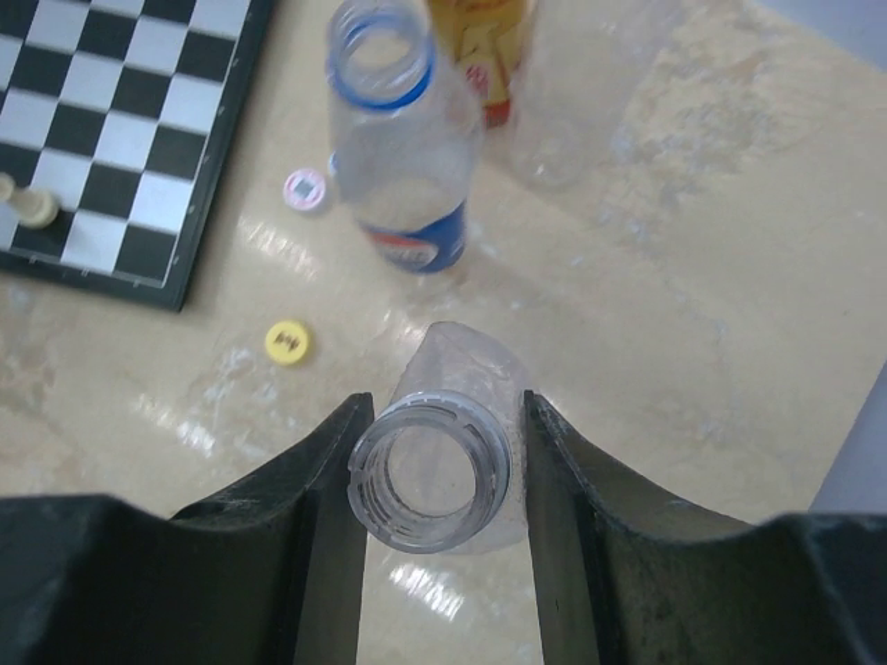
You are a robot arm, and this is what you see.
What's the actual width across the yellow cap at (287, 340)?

3.0 centimeters

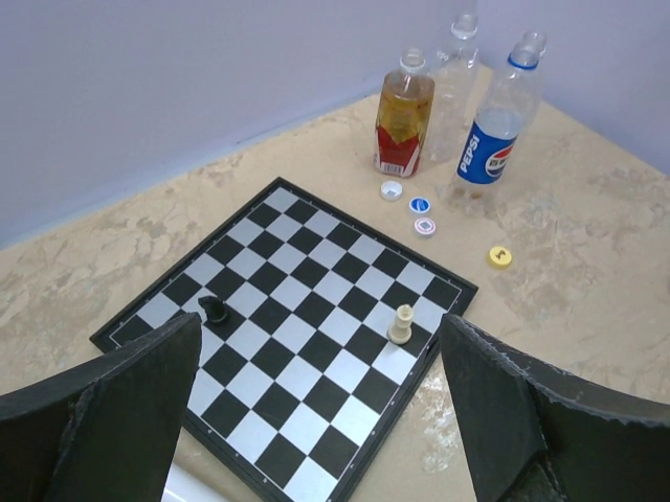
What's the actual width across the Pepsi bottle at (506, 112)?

5.3 centimeters

